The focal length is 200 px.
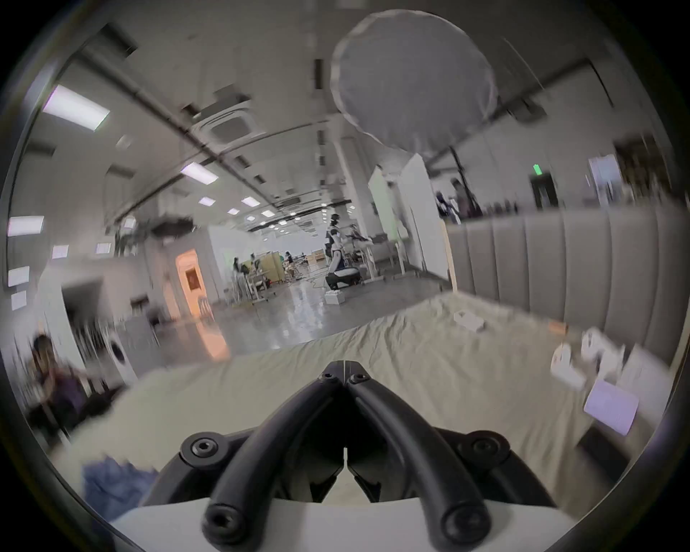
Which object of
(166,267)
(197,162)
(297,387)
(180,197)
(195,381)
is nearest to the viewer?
(297,387)

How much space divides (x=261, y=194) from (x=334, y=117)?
4194 mm

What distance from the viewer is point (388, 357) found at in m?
0.66

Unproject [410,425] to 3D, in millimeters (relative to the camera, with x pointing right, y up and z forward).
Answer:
(22, -50, 55)

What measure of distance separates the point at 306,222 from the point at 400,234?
4.34 metres

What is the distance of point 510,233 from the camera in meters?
0.56

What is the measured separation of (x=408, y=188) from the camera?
304.9 cm

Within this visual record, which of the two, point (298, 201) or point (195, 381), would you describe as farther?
point (298, 201)

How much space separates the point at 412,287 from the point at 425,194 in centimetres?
141.7

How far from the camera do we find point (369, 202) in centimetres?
567.8

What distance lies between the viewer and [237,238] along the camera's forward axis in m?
6.46

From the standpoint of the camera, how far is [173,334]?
343.0 cm

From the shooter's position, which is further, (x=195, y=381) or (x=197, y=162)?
(x=197, y=162)

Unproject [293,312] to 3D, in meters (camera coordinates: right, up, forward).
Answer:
(-0.874, -0.607, 3.358)

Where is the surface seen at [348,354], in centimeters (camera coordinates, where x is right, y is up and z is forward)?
(1.0, -29.8, 74.7)

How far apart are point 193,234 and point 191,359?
220.51 inches

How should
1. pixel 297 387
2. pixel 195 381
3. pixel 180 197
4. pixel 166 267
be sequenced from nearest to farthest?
pixel 297 387, pixel 195 381, pixel 180 197, pixel 166 267

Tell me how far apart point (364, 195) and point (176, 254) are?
6760 millimetres

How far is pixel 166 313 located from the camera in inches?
203.63

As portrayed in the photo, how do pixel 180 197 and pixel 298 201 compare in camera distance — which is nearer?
pixel 180 197

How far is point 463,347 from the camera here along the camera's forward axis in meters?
0.57

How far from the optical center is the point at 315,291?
452.9 centimetres

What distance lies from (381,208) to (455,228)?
3500 mm
